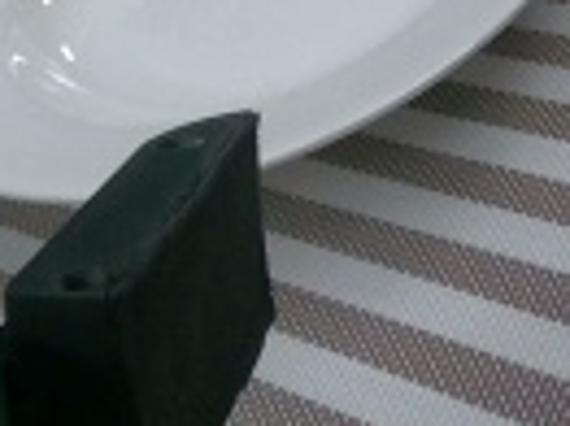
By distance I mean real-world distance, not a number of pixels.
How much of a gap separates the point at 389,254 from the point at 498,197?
1.12 inches

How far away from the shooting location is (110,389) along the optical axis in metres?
0.073

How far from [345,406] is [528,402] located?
0.127ft

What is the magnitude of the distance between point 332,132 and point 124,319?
0.131 metres

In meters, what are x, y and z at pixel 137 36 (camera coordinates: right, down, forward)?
(-0.044, -0.055, 0.305)

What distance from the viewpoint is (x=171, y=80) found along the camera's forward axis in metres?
0.284

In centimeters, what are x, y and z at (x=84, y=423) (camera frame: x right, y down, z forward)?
(-1.4, 1.5, 7.5)

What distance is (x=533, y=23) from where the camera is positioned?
0.811 ft

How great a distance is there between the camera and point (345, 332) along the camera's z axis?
0.214 m

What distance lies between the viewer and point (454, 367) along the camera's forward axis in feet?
0.648

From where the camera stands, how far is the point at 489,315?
201mm

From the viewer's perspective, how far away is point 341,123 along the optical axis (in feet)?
0.653

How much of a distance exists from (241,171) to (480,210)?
13.3cm

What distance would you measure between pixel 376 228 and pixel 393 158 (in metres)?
0.021

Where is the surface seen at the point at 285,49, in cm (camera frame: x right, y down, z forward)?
(0.1, -4.7, 27.3)

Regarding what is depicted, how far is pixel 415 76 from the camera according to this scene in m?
0.201

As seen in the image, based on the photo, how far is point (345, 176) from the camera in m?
0.241
